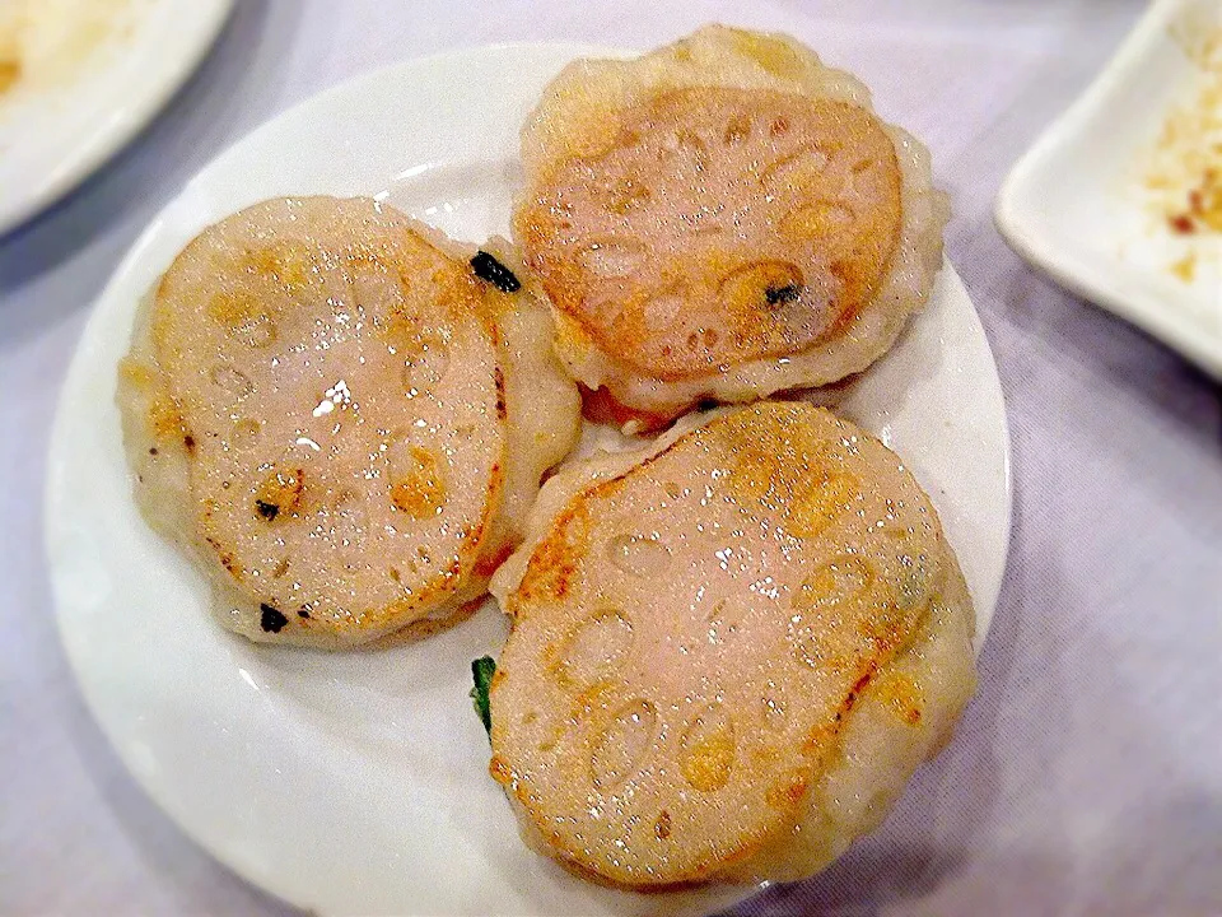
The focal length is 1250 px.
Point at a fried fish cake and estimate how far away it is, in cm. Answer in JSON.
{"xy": [727, 651], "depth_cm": 18.6}
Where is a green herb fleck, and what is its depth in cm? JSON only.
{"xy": [481, 688], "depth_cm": 19.8}
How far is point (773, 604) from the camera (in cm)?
18.7
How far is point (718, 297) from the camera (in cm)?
19.9
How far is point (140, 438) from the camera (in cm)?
20.2
